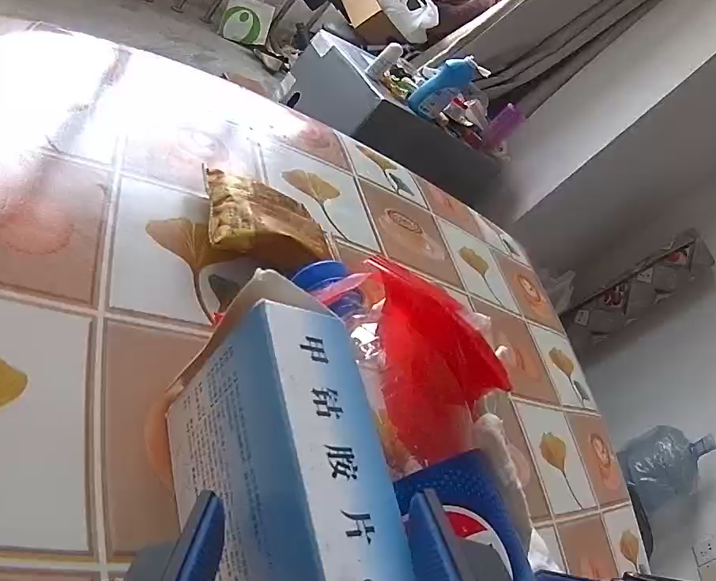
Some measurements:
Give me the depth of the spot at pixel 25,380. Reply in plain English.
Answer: It's roughly 0.13 meters from the lens.
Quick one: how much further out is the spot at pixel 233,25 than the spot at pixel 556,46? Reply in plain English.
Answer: It's 0.54 meters deeper.
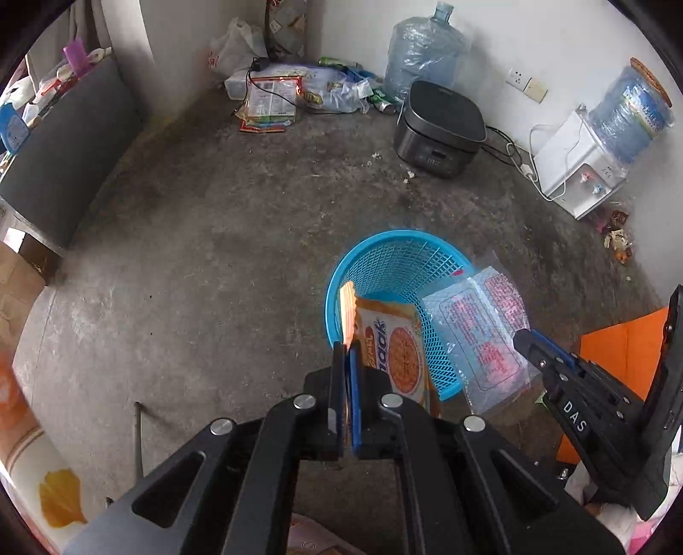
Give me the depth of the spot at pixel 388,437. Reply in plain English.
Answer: It's roughly 0.07 meters from the lens.
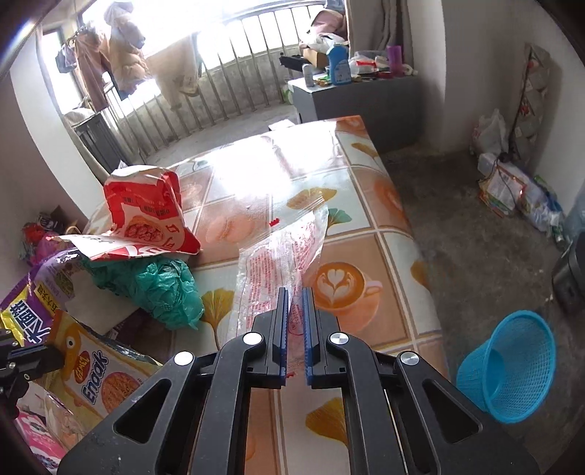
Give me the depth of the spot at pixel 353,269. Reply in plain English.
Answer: It's roughly 0.17 meters from the lens.
